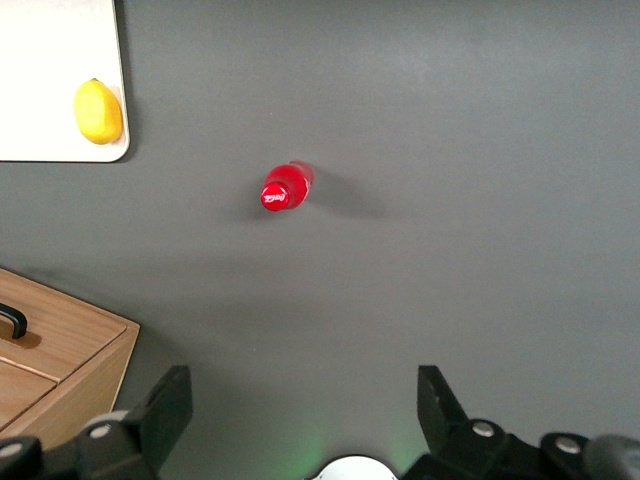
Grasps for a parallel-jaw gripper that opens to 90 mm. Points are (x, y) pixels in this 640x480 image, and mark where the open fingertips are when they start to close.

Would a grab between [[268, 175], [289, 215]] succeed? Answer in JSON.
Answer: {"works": true}

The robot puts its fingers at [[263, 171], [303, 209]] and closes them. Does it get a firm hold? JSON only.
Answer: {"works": true}

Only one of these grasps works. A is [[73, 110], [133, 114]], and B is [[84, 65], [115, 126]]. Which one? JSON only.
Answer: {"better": "A", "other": "finger_hits_object"}

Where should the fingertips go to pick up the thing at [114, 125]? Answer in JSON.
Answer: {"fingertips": [[71, 115], [134, 109]]}

